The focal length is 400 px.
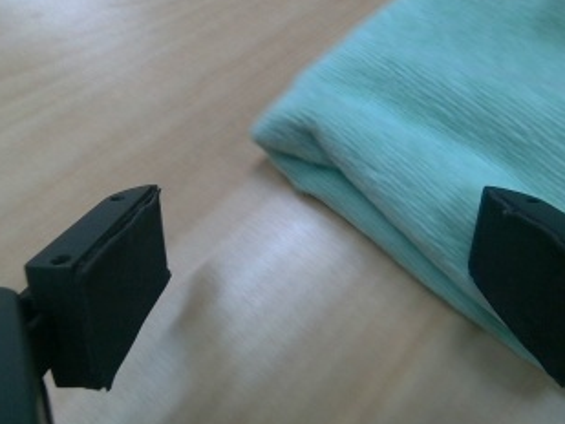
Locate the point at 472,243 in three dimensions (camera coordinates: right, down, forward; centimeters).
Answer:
(4.8, 0.8, 9.9)

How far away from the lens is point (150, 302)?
0.089 metres

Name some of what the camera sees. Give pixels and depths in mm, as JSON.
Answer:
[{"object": "cloth", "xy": [472, 123], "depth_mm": 121}]

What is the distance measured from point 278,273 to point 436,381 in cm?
5.4

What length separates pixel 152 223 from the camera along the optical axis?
8.9cm

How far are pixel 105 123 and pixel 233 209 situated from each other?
0.060 meters

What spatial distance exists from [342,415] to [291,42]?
0.446ft

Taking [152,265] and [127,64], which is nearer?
[152,265]

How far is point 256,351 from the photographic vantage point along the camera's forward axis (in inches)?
4.42

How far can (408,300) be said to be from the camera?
117 millimetres

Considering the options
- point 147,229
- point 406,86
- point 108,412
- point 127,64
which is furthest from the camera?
point 127,64

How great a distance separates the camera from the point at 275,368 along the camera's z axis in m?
0.110

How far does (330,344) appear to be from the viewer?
0.369 feet

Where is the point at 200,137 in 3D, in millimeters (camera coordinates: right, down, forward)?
(-29, -27, 143)

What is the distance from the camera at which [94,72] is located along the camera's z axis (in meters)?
0.157

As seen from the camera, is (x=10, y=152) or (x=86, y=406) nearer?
(x=86, y=406)

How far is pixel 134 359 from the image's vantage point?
0.112 metres

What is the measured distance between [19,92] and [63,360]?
128mm
